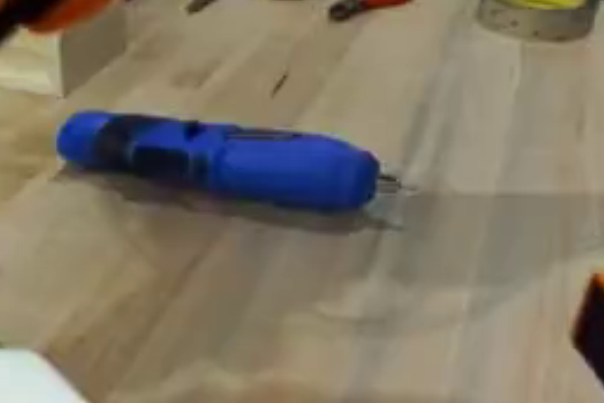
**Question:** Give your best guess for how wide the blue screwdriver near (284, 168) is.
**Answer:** roughly 4.2 centimetres

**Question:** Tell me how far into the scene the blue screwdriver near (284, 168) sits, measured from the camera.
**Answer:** roughly 51.0 centimetres

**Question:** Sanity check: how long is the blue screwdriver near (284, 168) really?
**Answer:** roughly 22.5 centimetres

